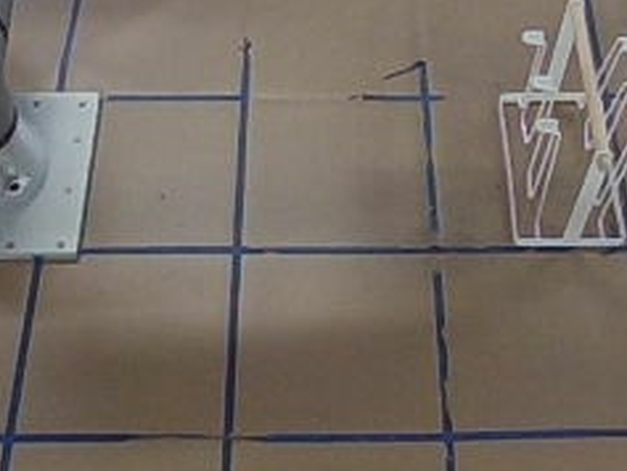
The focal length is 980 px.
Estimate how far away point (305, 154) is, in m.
1.255
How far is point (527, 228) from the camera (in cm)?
118.5
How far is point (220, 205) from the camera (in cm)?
121.4
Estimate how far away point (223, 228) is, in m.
1.196
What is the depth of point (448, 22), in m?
1.360
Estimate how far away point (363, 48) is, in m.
1.341
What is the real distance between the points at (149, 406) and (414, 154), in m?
0.464
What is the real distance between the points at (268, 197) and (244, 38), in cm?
27.1
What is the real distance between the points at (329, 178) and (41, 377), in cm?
42.5
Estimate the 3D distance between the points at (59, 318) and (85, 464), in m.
0.184
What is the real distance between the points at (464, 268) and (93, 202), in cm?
46.4
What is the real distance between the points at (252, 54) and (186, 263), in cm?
34.3
